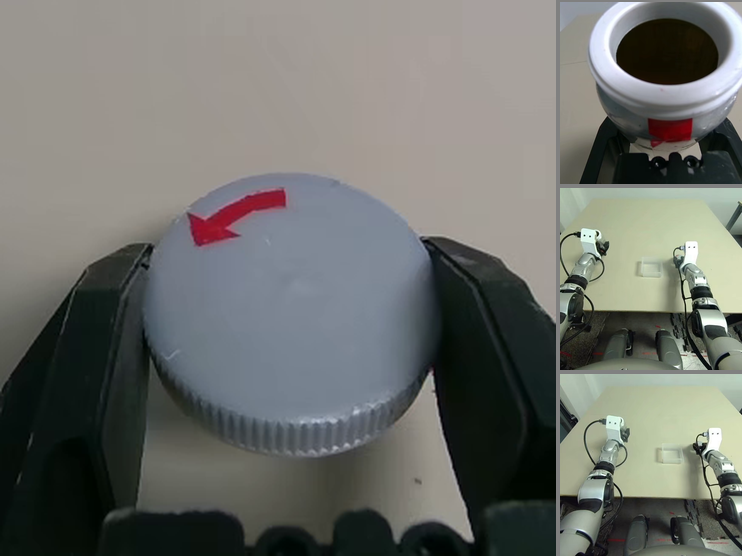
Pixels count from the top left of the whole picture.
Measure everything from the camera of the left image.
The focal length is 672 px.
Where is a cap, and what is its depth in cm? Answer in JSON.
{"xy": [291, 311], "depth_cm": 10.6}
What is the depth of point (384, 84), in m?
0.181
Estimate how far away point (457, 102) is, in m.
0.177
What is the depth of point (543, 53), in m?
0.185
